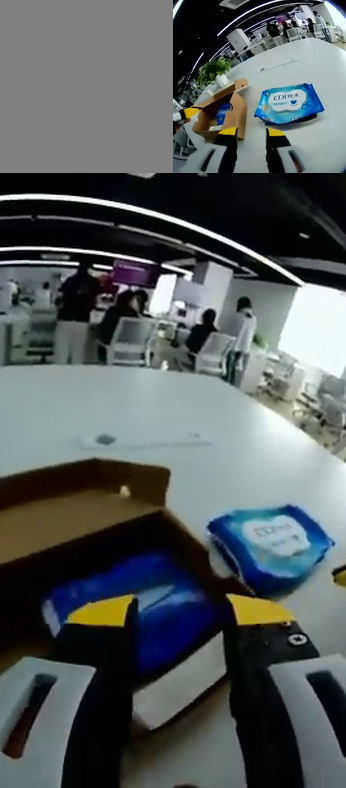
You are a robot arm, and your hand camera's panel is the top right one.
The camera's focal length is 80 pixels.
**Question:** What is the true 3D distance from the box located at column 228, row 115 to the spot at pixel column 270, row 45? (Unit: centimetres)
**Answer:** ~321.0 cm

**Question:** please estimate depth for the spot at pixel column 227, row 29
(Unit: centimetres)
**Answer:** Depth: 353.1 cm.

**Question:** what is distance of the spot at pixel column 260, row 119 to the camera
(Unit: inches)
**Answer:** Estimated at 9.0 in.

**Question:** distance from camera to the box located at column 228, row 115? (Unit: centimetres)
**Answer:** I'd estimate 18.5 cm.

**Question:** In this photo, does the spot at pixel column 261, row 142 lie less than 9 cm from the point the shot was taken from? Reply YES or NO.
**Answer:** NO

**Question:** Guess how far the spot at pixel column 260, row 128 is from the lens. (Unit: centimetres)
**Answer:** About 20.1 cm.

